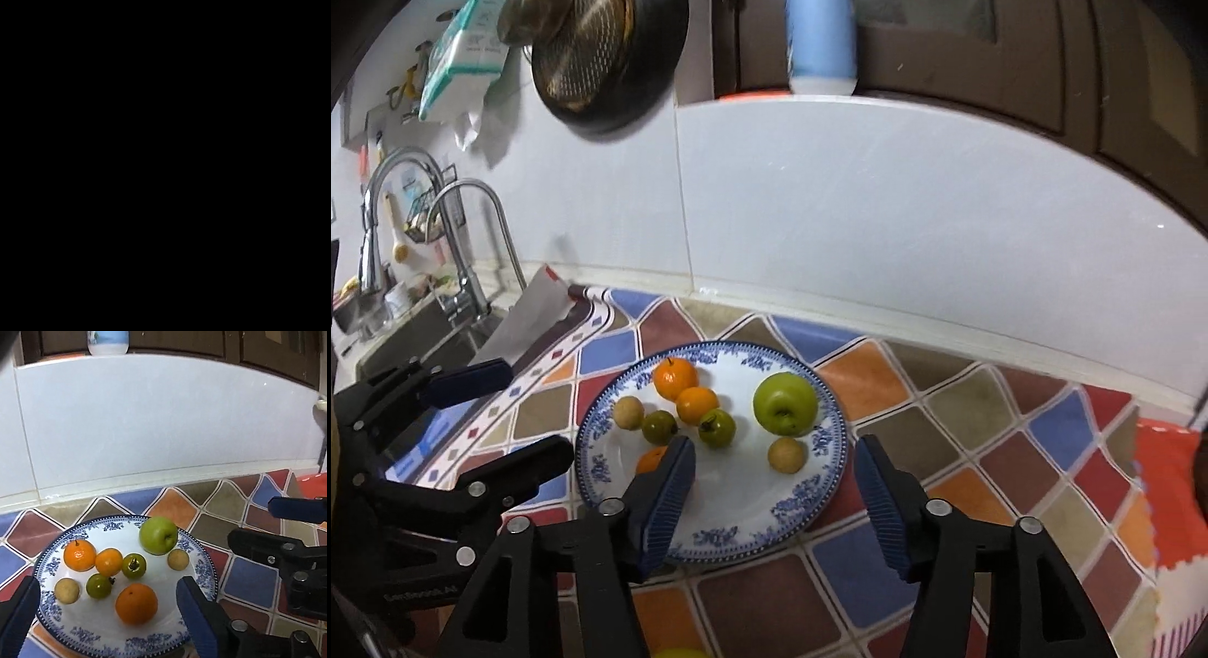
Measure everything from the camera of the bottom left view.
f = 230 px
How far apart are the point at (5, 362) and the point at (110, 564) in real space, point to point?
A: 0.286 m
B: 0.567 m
A
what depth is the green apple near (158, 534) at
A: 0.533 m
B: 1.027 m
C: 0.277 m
C
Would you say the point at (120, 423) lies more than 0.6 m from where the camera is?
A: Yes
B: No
B
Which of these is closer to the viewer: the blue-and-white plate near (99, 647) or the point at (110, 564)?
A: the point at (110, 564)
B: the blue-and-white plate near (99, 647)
B
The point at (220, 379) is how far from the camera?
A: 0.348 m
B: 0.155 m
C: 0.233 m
A
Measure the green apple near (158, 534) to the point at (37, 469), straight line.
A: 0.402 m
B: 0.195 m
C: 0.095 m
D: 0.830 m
B
